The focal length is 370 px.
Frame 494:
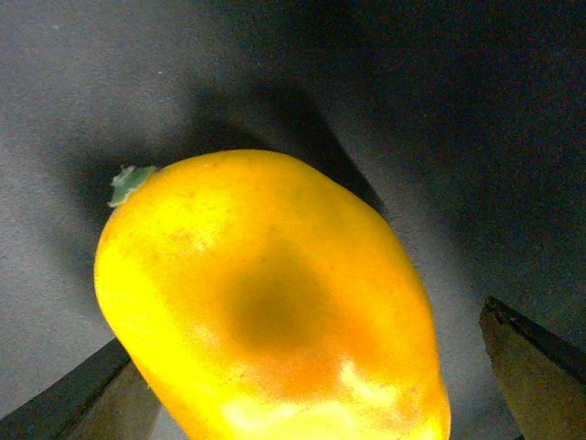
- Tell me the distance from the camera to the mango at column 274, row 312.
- 0.067 m
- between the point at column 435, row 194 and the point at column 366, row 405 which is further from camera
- the point at column 435, row 194
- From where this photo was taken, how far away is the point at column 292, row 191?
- 0.071 m
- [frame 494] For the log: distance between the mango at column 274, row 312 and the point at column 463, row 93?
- 0.087 m
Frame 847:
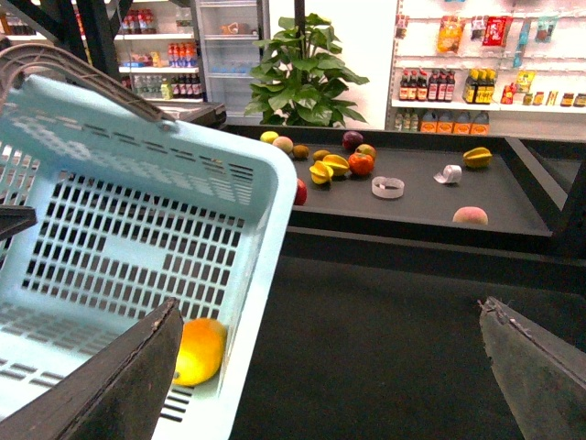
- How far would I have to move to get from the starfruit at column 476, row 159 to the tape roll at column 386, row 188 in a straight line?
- 0.413 m
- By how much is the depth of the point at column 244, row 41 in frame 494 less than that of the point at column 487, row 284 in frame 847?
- 0.651 m
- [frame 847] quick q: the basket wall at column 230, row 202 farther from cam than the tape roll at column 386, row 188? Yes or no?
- no
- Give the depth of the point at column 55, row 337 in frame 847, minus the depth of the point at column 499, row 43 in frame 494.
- 0.327 m
